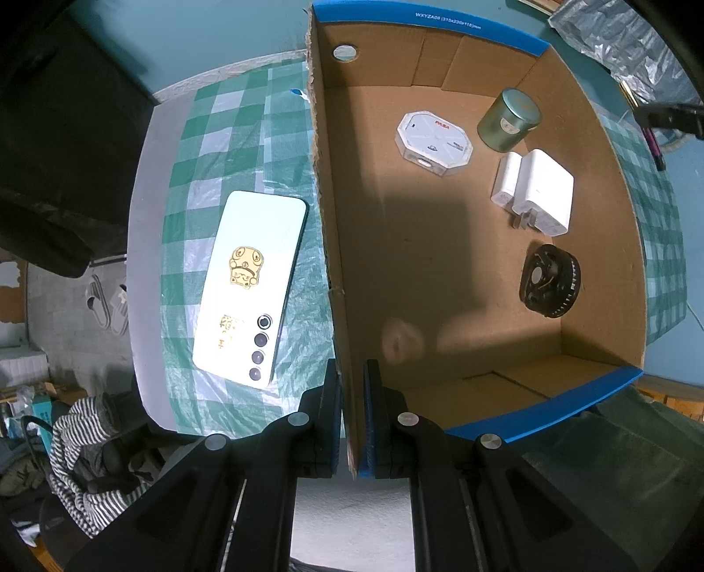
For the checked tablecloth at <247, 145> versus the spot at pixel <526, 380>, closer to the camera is the spot at pixel <526, 380>.
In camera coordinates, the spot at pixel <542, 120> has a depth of 6.9 inches.
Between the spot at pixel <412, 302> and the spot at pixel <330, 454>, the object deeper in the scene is the spot at pixel <412, 302>.
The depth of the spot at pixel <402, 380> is 8.3 inches.
